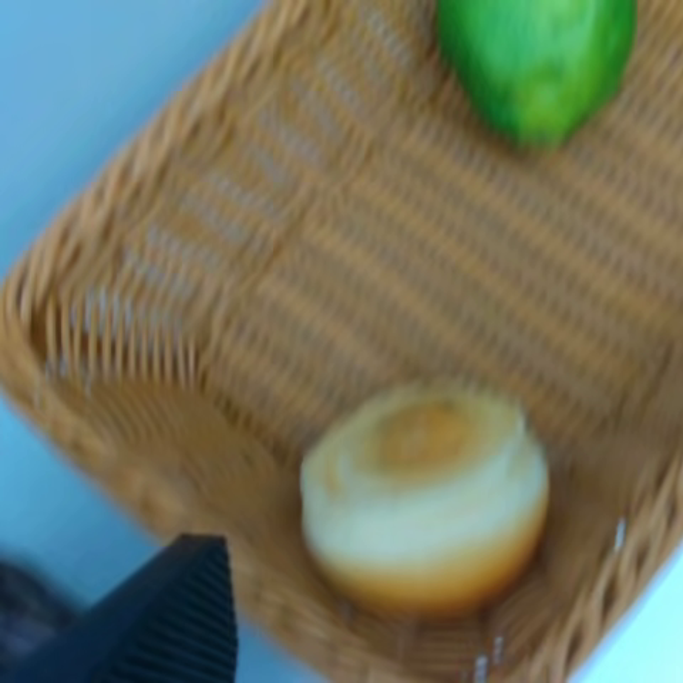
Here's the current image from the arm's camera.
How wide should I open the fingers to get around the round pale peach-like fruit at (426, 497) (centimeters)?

6.9 cm

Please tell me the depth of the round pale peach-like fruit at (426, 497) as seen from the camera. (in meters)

0.228 m

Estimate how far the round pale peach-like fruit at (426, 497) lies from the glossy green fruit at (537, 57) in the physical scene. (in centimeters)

12.9 cm

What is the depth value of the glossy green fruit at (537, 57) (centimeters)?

25.1 cm

